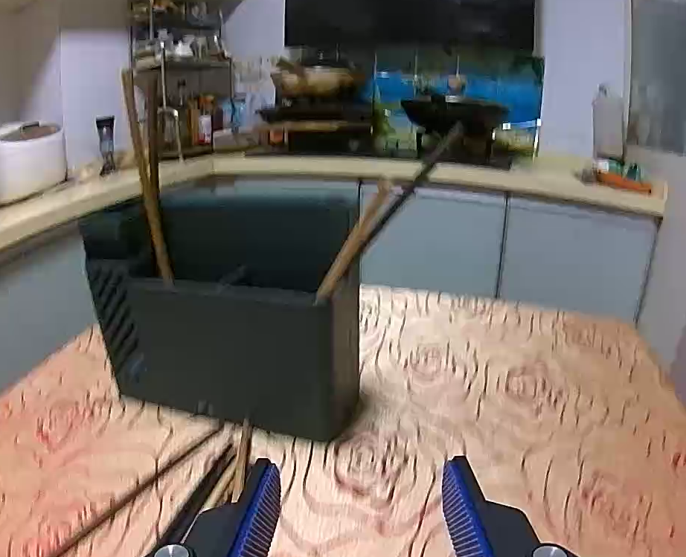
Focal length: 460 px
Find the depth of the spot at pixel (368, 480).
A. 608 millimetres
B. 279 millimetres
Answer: B
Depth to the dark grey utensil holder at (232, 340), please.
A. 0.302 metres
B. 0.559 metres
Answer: A
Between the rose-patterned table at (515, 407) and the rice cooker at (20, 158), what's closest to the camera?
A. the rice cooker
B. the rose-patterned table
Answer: B
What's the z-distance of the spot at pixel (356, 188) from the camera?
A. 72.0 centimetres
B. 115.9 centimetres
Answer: B
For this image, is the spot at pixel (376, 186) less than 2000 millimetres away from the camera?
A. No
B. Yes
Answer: B
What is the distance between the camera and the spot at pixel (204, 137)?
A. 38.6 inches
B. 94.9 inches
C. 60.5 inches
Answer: C
